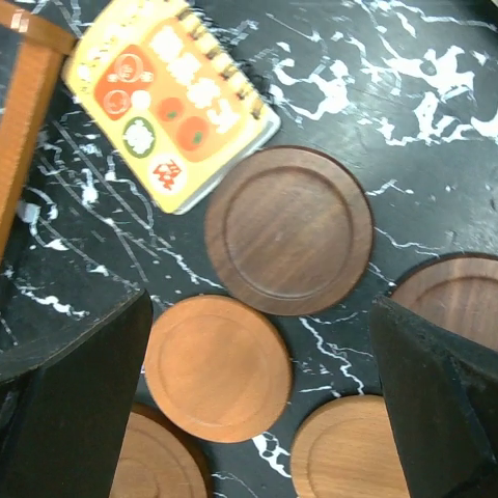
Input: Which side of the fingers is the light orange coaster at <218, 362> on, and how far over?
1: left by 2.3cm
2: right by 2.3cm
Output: 1
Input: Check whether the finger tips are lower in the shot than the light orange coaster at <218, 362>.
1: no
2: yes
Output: 1
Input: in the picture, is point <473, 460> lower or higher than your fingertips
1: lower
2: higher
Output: 1
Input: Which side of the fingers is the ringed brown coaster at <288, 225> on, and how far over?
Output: right by 1.5cm
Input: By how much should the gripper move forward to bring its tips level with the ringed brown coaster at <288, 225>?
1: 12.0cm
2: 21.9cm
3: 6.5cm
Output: 3
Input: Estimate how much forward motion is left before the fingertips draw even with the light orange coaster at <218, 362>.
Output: 2.0cm
